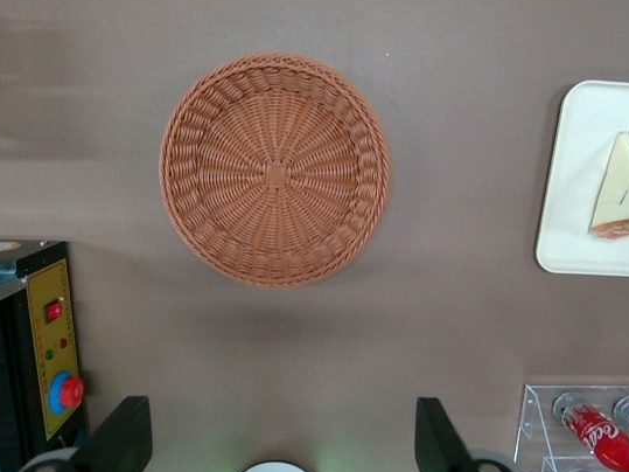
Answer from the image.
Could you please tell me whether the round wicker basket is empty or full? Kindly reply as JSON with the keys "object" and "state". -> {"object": "wicker basket", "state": "empty"}
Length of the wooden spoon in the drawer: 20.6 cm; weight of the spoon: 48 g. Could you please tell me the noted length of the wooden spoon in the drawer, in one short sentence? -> The wooden spoon is noted as 20.6 cm long.
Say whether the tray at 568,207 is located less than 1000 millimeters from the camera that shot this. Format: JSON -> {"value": true}
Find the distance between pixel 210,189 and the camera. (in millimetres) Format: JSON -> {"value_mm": 627}
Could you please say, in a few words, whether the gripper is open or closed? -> The gripper is open
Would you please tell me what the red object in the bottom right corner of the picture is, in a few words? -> A red soda can
